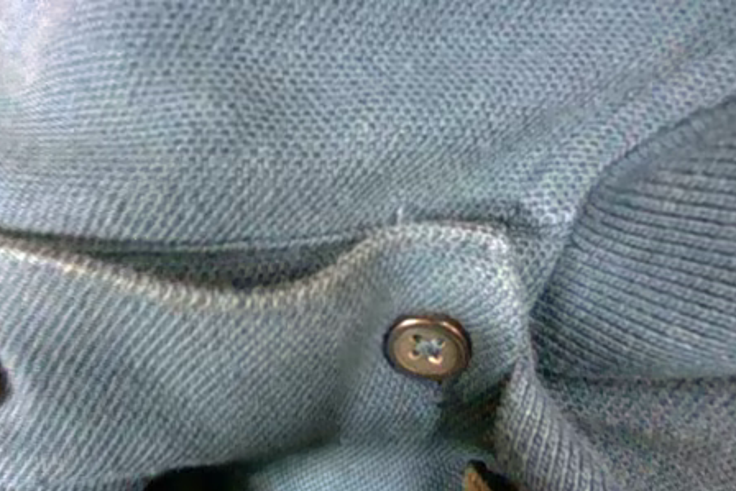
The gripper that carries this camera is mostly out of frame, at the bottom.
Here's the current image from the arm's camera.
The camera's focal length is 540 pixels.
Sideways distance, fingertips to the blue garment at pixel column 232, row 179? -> About 14 millimeters to the left.
